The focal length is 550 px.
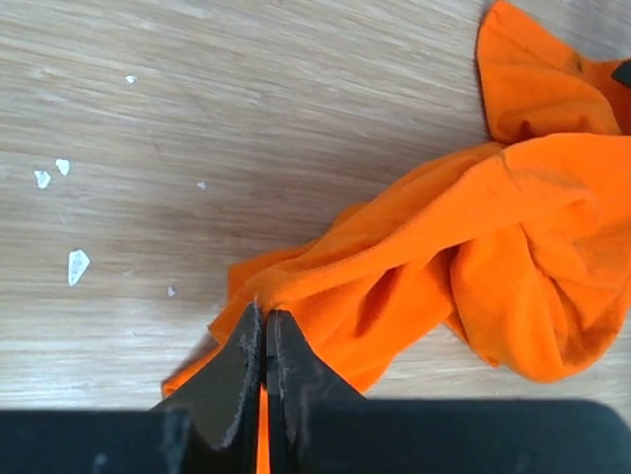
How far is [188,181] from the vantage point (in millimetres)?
270

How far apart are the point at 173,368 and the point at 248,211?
8.9cm

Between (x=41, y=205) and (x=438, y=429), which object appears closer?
(x=438, y=429)

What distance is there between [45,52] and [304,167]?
0.14 m

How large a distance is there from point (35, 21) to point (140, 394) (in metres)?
0.18

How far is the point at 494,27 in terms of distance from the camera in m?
0.37

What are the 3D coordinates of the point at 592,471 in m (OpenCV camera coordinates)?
(0.016, 0.014, 0.033)

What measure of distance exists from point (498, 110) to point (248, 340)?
12.17 inches

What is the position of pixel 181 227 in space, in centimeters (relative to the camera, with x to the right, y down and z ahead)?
(-6.6, -0.4, 26.9)

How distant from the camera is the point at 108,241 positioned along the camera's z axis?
250mm

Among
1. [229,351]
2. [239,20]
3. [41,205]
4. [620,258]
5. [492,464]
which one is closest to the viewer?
[492,464]

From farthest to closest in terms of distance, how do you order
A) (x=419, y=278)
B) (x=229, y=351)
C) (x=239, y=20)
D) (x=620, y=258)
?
1. (x=620, y=258)
2. (x=419, y=278)
3. (x=239, y=20)
4. (x=229, y=351)

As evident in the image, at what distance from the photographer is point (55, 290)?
0.783ft

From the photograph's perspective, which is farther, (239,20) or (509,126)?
(509,126)

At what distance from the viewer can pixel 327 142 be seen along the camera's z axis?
1.023 feet

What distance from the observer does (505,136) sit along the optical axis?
379 millimetres

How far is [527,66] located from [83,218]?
296 millimetres

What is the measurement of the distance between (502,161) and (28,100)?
0.23m

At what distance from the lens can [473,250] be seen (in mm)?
317

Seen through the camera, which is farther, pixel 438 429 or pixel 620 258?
pixel 620 258

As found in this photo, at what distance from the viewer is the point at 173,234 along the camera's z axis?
10.51 inches

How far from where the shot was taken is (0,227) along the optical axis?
8.89 inches

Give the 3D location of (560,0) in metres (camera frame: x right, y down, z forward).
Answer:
(0.177, -0.171, 0.413)
